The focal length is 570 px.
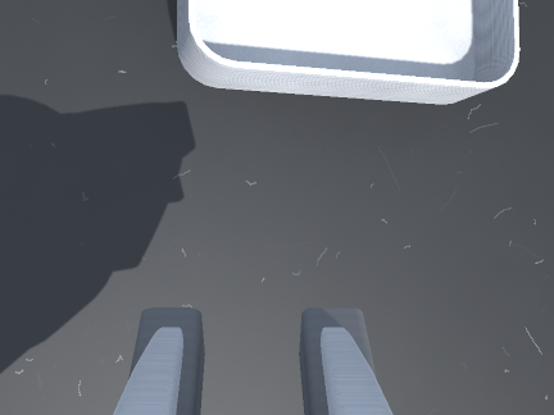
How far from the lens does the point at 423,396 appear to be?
23.9 centimetres

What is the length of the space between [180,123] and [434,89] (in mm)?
98

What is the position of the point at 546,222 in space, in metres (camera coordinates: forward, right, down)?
(0.263, 0.119, 0.006)

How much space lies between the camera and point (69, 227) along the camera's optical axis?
7.85 inches

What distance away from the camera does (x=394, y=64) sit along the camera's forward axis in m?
0.240

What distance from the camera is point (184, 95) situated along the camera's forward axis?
215 millimetres

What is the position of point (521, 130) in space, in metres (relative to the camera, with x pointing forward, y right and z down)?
(0.262, 0.108, -0.034)

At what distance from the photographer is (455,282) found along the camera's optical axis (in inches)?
9.73

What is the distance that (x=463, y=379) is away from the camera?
0.246m

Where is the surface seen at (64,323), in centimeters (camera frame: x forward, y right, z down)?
(19.7, -7.5, 4.1)

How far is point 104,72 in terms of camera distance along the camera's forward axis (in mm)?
206

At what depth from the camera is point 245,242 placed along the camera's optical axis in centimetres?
21.9

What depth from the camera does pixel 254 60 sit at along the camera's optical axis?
22.1 cm
